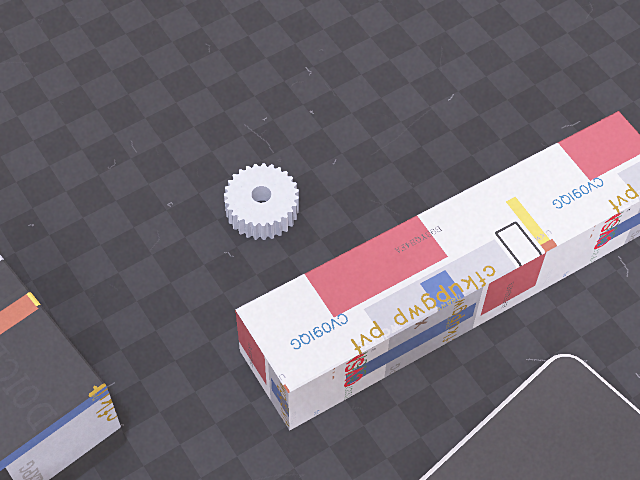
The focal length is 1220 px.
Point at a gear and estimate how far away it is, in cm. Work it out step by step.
Position in the image: (255, 191)
Endpoints: (225, 202), (298, 202)
Apparent span = 298 - 225 = 73 px
Real span ~ 3.4 cm
Distance = focal length * real span / apparent span = 1220 * 3.4 / 73 = 56.8 cm
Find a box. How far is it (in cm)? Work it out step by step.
Position in the image: (443, 271)
Endpoints: (423, 213), (483, 321)
Apparent span = sqrt((483 - 423)**2 + (321 - 213)**2) = 124 px
Real span ~ 5.7 cm
Distance = focal length * real span / apparent span = 1220 * 5.7 / 124 = 56.1 cm
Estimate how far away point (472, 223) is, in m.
0.529
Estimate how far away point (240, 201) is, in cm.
56.8
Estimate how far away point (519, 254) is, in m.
0.521
